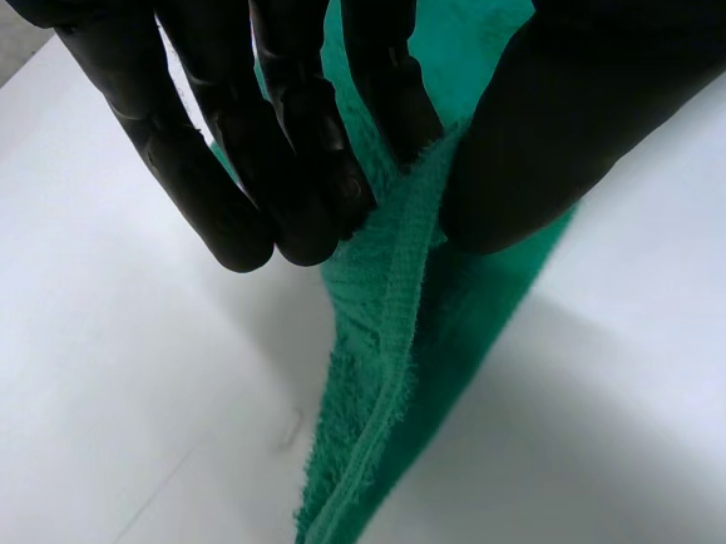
closer: the spot at pixel (158, 123) or the spot at pixel (405, 75) = the spot at pixel (158, 123)
depth at the spot at pixel (498, 507) = 142 millimetres
distance the spot at pixel (158, 123) to the spot at pixel (53, 48) = 526 millimetres
the spot at pixel (579, 460) z-depth = 140 millimetres
